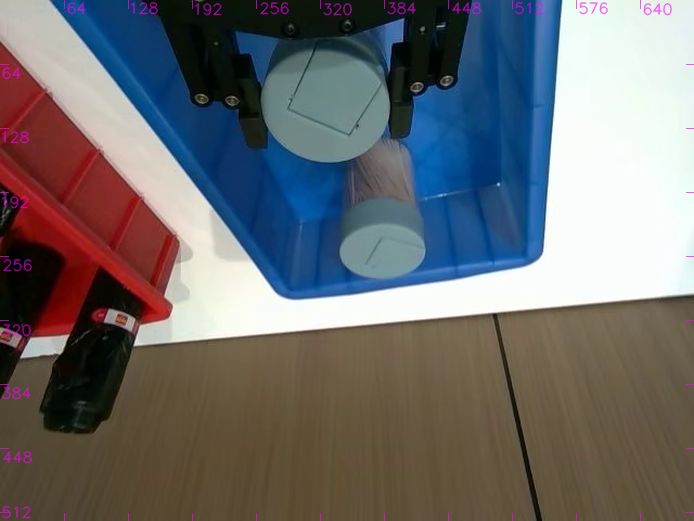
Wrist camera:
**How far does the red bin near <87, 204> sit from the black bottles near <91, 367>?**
approximately 4.2 in

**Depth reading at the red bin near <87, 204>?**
approximately 11.0 in

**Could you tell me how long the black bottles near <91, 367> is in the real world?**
approximately 4.1 in

